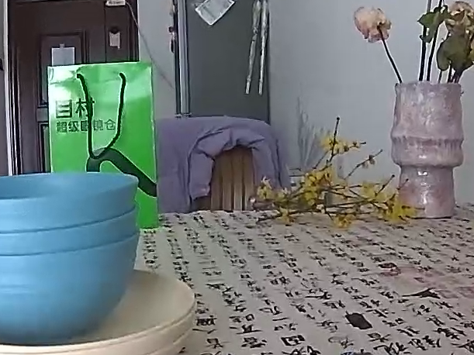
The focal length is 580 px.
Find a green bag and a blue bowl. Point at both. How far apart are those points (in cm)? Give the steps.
Green bag: pixel (99, 104), depth ≈ 92.3 cm
Blue bowl: pixel (95, 198), depth ≈ 35.6 cm
Offset in the image plane ≈ 18.0 cm
Depth offset = 92.3 − 35.6 = 56.7 cm
Straight-line distance = √(offset in the image plane² + depth offset²) = √(18.0² + 56.7²) = 59.5 cm
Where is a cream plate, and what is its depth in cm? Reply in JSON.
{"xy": [151, 293], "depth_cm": 47.4}
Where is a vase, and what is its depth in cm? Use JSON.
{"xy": [427, 132], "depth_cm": 92.4}
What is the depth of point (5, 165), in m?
5.01
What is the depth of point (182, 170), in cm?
161.4
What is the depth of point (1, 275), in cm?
34.9
